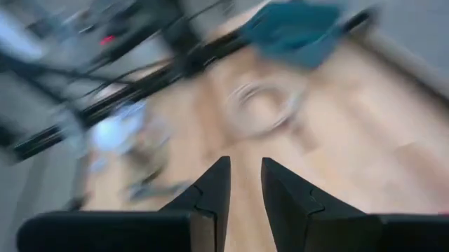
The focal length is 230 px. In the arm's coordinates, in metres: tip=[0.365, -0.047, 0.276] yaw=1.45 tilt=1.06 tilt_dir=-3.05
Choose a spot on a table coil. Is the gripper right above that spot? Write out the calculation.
Table coil: pixel (263, 108)
Going straight down, the gripper lands: below the image
Gap right in the image ≈ -0.027 m
Gap up in the image ≈ 0.284 m
Image right, in the arm's axes = (cos(yaw), sin(yaw)) = (cos(1.45), sin(1.45)) = (0.121, 0.993)
Image up, in the arm's axes = (-sin(yaw), cos(yaw)) = (-0.993, 0.121)
Move = gap right × image right + gap up × image up = -0.027 × (0.121, 0.993) + 0.284 × (-0.993, 0.121) = (-0.285, 0.008) m
Goal = tip + move = (0.365, -0.047) + (-0.285, 0.008) = (0.080, -0.039) m
Distance to move = √((-0.285)² + 0.008²) = 0.285 m
Lined up (within 0.02 m)? 0.285 ≥ 0.02, so no
